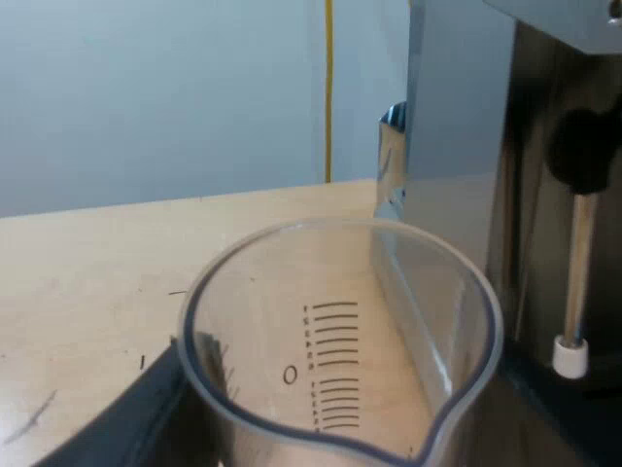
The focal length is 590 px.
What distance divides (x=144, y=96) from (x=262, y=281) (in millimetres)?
809

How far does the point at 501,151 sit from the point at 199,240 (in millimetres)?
312

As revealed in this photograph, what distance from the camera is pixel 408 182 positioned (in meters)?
0.347

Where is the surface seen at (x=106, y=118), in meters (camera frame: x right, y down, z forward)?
(-0.308, -0.188, 0.861)

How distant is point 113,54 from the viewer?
82.6 centimetres

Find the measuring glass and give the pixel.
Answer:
(340, 292)

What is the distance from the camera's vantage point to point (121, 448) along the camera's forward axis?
3.08 inches

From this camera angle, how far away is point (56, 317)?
41.5cm

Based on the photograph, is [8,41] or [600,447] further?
[8,41]

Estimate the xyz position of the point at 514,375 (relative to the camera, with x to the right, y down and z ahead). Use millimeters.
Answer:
(31, 20, 95)

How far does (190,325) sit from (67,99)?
834 millimetres

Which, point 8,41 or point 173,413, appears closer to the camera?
point 173,413

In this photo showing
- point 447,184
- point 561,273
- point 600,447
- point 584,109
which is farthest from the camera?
point 447,184

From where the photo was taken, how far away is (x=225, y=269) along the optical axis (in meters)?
0.113

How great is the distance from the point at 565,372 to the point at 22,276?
1.283ft

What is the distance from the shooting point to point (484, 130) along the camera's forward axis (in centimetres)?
24.4

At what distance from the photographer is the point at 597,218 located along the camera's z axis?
24.2 cm

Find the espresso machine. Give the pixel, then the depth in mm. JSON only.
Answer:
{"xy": [457, 146], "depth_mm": 272}

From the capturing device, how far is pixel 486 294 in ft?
0.344
